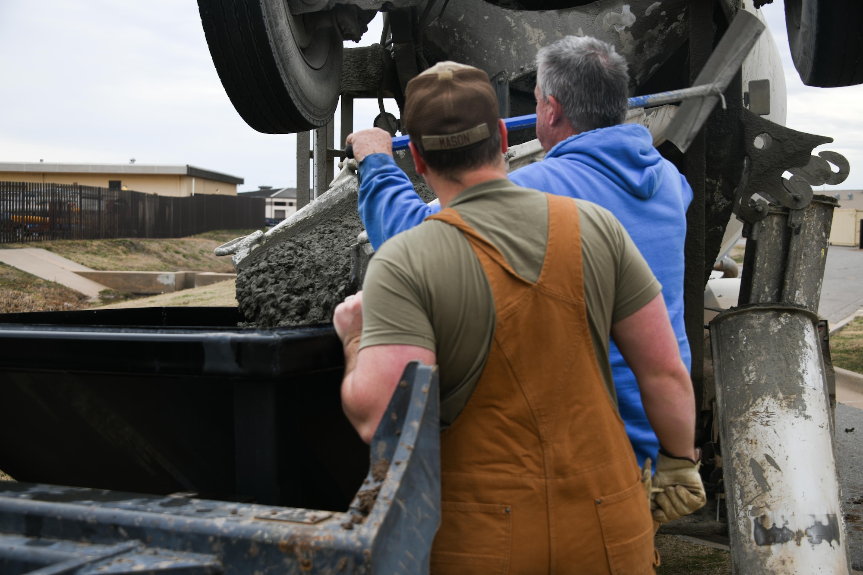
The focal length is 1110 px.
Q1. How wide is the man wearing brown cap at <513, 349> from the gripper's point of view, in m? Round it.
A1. It measures about 0.6 meters.

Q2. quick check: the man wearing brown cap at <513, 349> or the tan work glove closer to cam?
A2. The man wearing brown cap, I think.

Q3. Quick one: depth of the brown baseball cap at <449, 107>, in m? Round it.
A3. Estimated at 1.9 meters.

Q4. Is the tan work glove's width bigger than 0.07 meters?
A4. Yes.

